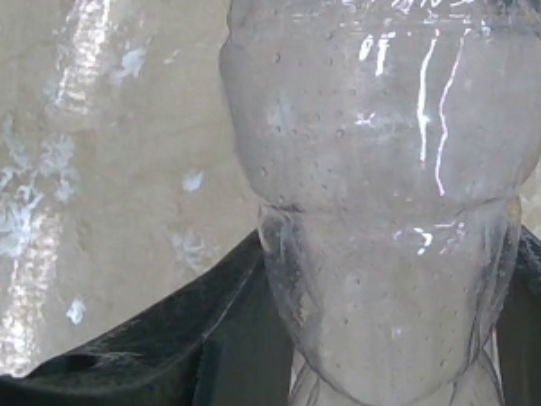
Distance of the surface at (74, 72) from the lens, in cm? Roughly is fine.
32 cm.
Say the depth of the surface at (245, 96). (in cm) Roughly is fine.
10 cm.
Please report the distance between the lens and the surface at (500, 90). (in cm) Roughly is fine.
9 cm.
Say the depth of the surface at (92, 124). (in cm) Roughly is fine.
32 cm.
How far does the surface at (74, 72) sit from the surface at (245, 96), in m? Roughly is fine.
0.24 m.
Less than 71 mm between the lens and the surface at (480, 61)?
No.
